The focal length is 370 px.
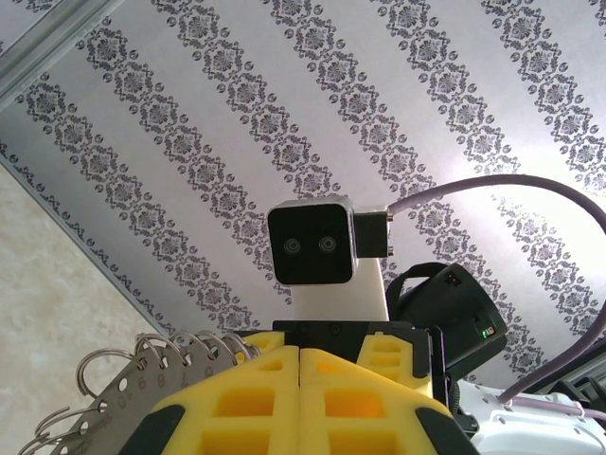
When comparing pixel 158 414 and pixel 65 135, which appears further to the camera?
pixel 65 135

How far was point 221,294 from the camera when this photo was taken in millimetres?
680

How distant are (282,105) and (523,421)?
1.675 feet

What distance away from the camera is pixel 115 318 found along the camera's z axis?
53.4cm

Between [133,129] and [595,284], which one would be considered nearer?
[133,129]

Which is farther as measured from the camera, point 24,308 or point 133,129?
point 133,129

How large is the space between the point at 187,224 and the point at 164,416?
0.61m

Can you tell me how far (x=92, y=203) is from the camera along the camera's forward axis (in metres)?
0.63

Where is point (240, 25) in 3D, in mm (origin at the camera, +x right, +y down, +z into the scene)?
(-85, -315, 568)

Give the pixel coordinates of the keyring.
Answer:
[80, 373]

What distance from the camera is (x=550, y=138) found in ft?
2.03

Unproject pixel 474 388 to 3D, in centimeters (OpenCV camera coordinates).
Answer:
(16.1, 14.2, 33.3)

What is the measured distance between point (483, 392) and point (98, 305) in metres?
0.48

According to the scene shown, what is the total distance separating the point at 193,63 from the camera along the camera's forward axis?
58.1 centimetres

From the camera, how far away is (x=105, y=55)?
1.886 ft

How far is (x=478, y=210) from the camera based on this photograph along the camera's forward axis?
650mm

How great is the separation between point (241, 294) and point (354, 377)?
623mm

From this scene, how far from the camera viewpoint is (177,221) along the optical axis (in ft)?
2.12
